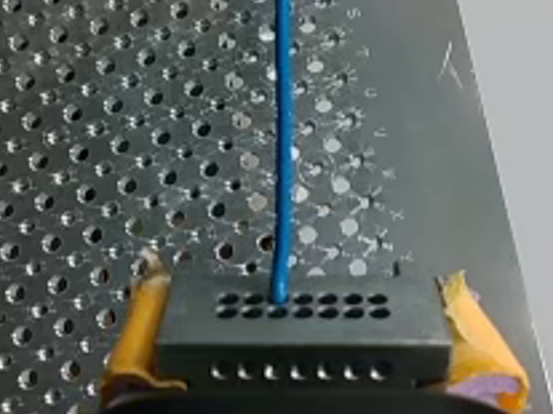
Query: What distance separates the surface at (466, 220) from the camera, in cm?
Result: 37.1
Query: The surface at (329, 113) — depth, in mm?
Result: 381
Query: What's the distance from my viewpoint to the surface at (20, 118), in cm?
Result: 39.0
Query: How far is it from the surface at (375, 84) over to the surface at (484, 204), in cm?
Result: 7.6
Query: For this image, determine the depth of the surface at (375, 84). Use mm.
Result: 382
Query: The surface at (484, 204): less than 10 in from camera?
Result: No
